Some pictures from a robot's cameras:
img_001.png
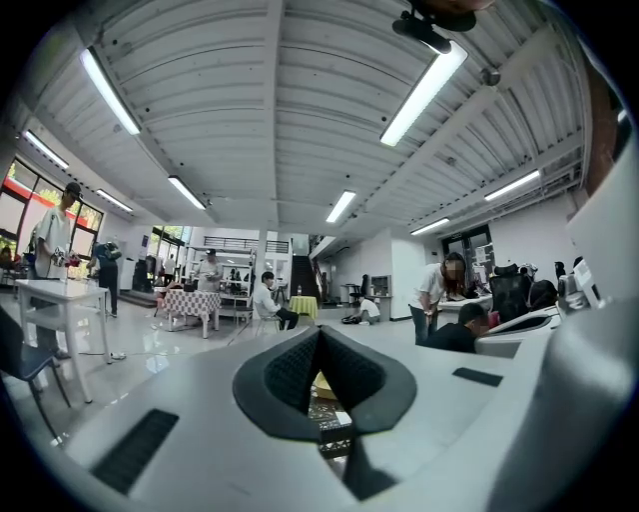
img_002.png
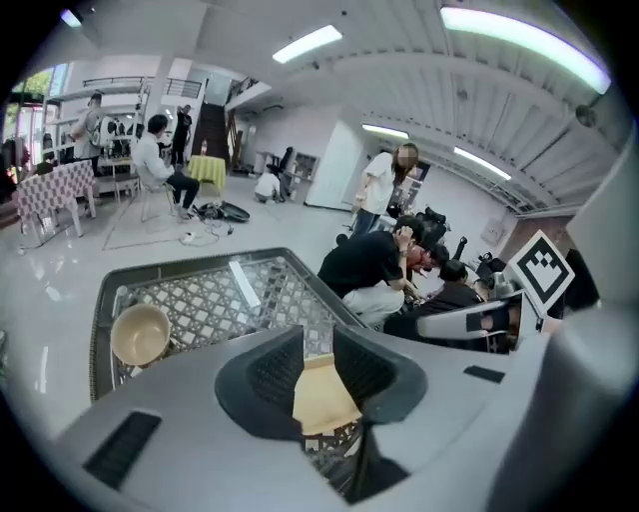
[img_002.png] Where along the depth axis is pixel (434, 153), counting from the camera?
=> approximately 2.86 meters
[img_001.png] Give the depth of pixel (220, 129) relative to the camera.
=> approximately 1.42 meters
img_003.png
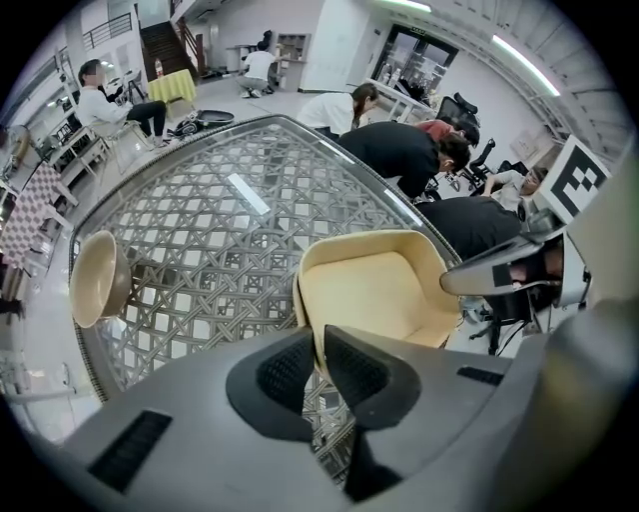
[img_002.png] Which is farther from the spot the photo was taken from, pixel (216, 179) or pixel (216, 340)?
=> pixel (216, 179)
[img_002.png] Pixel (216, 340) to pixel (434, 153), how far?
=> approximately 4.99 meters
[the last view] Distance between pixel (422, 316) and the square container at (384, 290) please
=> approximately 0.06 meters
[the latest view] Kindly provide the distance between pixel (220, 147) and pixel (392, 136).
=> approximately 0.70 meters
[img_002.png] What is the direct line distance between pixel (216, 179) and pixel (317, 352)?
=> approximately 2.98 meters
